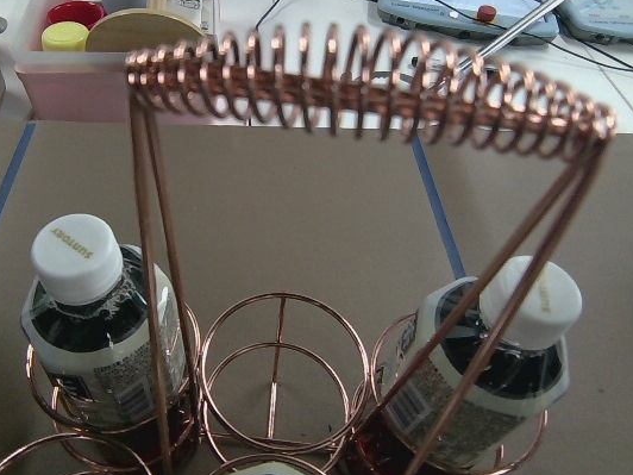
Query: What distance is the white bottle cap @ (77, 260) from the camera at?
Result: From the viewpoint of this photo, the white bottle cap @ (77, 260) is 19.7 centimeters away.
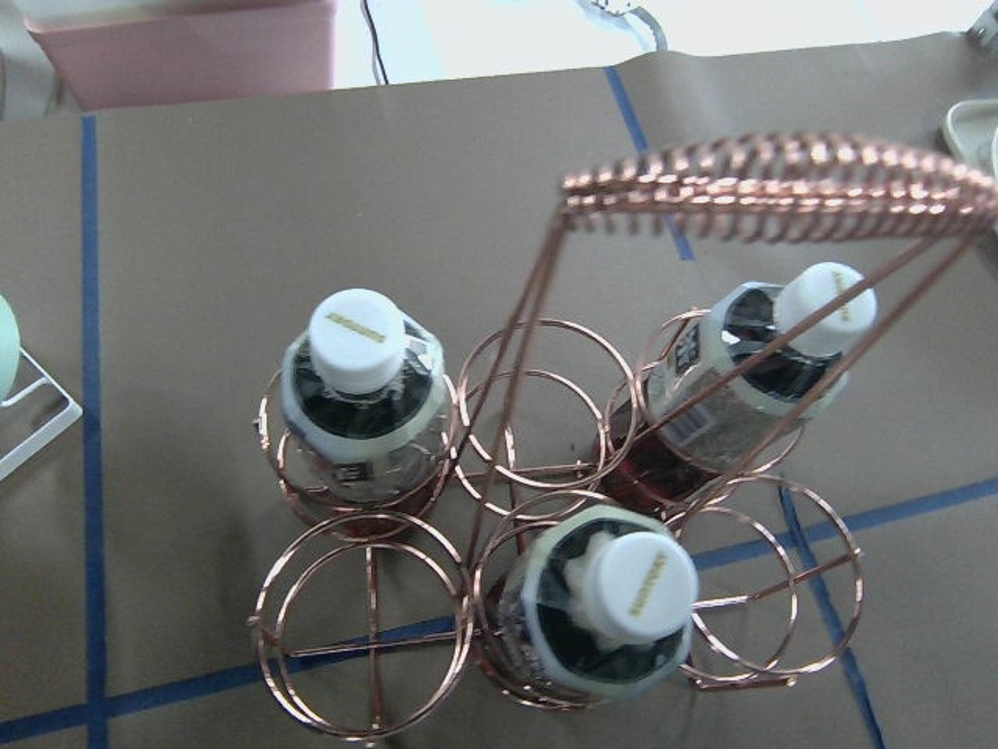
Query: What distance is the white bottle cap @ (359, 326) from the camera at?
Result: From the viewpoint of this photo, the white bottle cap @ (359, 326) is 22.8 centimeters away.
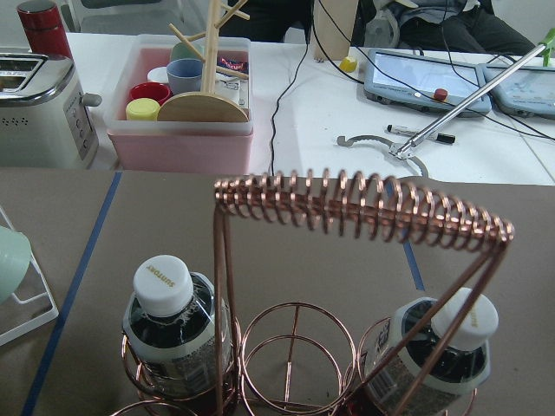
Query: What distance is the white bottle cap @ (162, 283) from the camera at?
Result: From the viewpoint of this photo, the white bottle cap @ (162, 283) is 21.7 centimeters away.
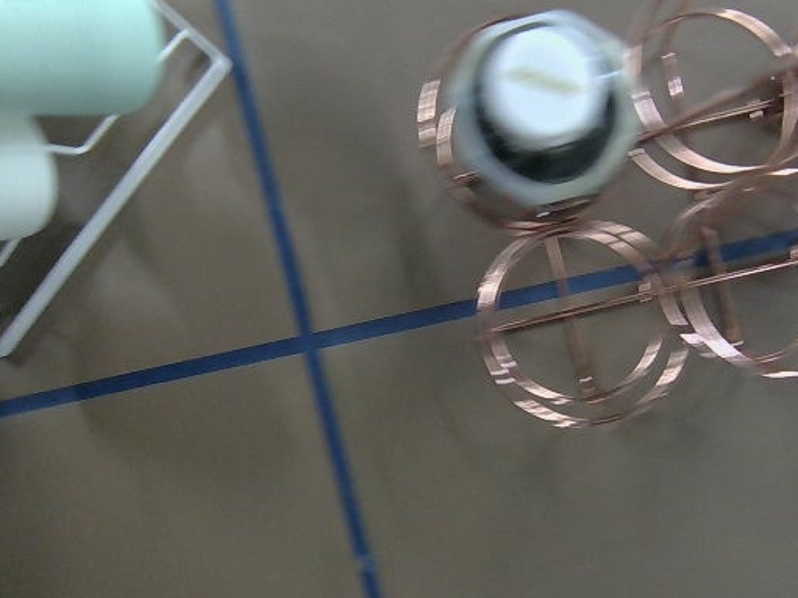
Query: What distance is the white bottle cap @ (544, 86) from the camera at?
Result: From the viewpoint of this photo, the white bottle cap @ (544, 86) is 20.3 centimeters away.
